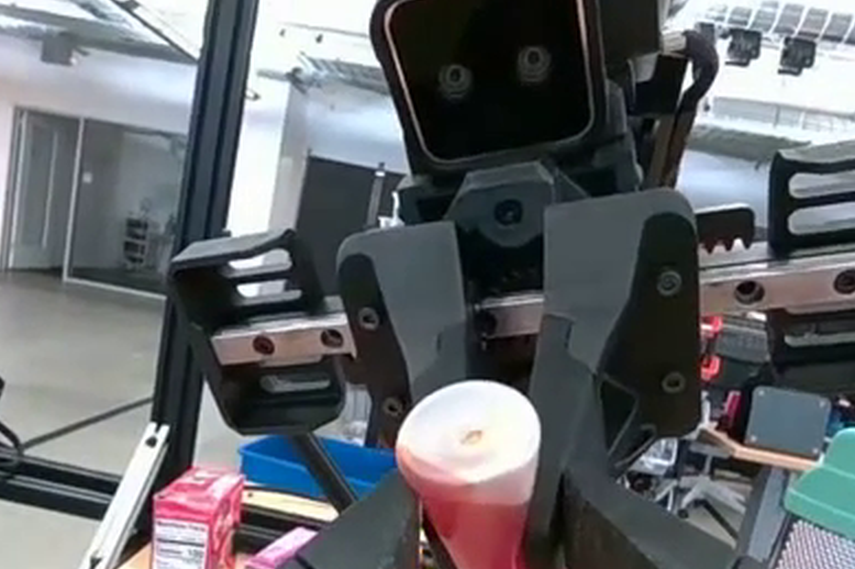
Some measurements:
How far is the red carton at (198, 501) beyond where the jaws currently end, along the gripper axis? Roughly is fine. 32 cm.
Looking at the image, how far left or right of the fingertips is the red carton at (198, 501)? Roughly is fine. 16 cm to the left.
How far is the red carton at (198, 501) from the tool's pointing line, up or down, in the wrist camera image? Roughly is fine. 19 cm down.
